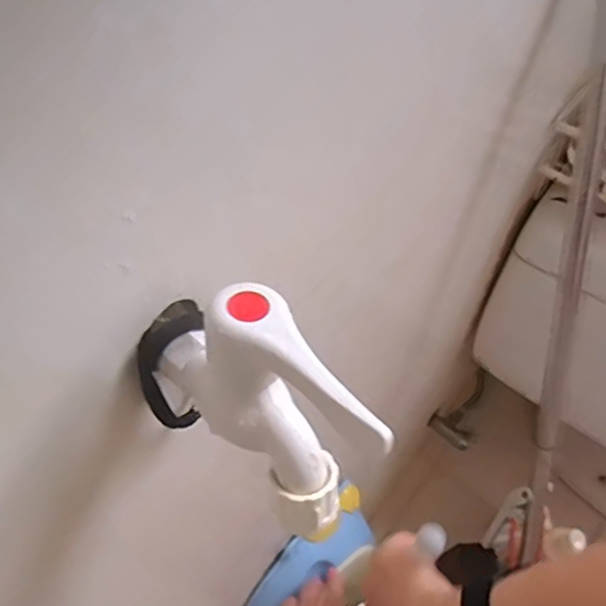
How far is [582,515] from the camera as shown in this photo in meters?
1.096

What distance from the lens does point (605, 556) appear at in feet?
1.071

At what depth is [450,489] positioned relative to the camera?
3.539 ft

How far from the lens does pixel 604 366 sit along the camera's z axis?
75.9 cm

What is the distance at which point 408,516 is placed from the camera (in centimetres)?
108.8

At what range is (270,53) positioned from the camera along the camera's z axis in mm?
927

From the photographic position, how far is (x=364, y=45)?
862mm

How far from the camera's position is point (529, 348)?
0.832m

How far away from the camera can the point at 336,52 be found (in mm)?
887

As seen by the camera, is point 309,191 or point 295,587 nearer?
point 295,587

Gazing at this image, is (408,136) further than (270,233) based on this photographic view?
No

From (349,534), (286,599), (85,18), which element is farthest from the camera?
(85,18)

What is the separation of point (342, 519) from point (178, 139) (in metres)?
0.670

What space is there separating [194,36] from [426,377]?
0.655m

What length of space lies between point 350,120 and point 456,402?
0.501 m

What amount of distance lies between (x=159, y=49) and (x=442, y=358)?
0.662 m

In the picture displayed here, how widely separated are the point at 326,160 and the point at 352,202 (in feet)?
0.259

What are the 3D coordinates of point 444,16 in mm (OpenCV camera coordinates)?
(180, -364, 778)

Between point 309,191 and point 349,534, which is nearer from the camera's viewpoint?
point 349,534

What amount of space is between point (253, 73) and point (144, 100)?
194 millimetres

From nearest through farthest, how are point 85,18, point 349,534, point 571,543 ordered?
point 349,534
point 571,543
point 85,18

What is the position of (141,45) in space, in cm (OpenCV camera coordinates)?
(-25.5, -40.6, 96.4)

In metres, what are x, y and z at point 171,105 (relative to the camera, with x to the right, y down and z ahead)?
(-0.215, -0.324, 1.003)
